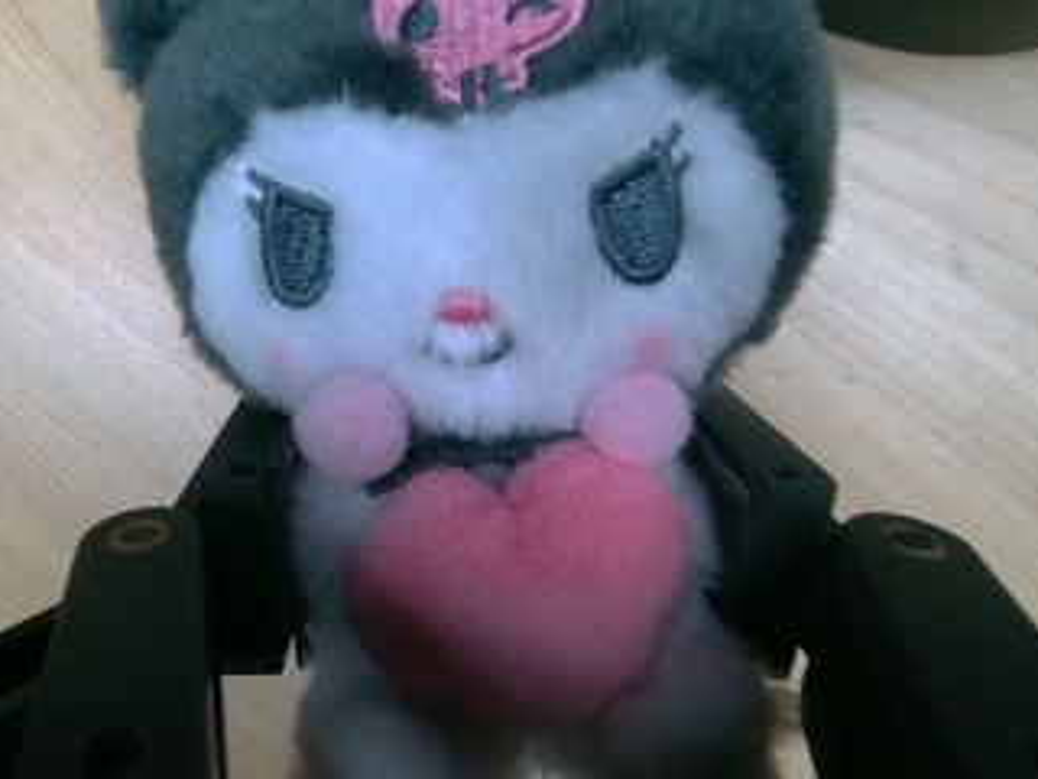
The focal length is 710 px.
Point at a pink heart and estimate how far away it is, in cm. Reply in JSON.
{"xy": [514, 585], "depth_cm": 6.4}
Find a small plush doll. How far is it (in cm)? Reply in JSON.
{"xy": [488, 193], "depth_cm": 6.2}
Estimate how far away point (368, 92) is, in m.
0.061
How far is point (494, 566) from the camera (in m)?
0.065
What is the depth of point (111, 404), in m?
0.161
